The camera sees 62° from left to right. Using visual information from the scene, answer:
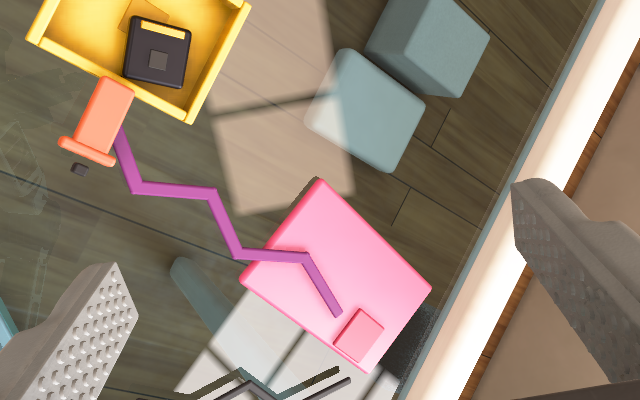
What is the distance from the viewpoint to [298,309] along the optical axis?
1.810 ft

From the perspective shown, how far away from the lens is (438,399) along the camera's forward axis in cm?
66.5

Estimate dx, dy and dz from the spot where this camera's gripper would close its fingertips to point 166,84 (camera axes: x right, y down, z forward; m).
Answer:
(-0.120, -0.107, 0.273)

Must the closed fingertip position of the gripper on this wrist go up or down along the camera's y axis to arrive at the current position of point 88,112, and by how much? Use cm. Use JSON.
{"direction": "up", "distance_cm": 7.8}

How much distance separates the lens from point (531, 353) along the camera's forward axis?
186.4 centimetres

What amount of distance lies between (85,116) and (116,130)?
0.023 metres

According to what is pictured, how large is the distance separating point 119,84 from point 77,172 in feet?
0.233

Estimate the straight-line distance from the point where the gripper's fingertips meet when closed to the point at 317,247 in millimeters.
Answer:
394

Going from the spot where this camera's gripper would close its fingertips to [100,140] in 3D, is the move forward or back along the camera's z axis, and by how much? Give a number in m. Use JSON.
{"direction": "forward", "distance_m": 0.236}

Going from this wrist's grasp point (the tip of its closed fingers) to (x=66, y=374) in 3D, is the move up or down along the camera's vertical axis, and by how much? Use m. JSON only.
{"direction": "down", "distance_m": 0.024}

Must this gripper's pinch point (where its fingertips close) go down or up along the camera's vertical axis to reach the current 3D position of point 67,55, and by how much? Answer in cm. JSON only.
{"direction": "up", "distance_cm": 11.8}

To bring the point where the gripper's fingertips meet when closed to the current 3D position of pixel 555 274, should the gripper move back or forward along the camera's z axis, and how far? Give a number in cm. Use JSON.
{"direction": "back", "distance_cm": 3.1}

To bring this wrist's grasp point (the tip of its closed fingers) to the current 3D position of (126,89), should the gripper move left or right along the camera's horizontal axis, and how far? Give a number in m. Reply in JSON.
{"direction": "left", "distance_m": 0.141}

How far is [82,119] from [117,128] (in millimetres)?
24

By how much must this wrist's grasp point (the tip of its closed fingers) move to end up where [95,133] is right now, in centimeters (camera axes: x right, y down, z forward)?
(-16.0, -6.3, 23.4)

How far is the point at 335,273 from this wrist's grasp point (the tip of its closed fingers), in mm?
417

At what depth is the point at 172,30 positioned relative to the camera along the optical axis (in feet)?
1.359

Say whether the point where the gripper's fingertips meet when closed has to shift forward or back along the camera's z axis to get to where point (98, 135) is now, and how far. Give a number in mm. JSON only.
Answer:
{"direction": "forward", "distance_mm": 235}

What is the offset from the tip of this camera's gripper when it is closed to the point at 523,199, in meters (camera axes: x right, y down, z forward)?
(0.052, -0.015, -0.018)

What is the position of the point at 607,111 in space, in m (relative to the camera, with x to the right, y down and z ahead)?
(1.052, -0.324, 1.960)
